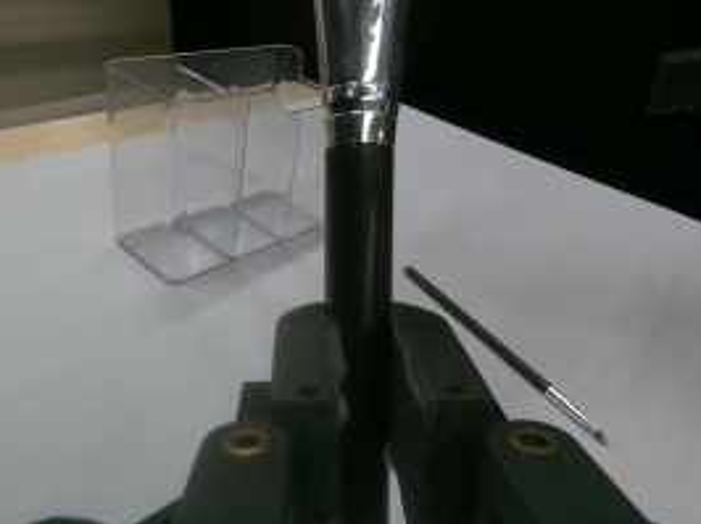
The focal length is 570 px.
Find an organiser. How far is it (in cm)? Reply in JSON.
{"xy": [206, 169], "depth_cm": 27.9}
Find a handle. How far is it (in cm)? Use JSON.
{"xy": [359, 301], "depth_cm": 8.4}
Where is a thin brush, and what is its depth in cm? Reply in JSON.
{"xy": [502, 348], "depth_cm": 30.6}
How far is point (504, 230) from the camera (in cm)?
42.2
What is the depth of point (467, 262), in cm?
37.7
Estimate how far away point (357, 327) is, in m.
0.086
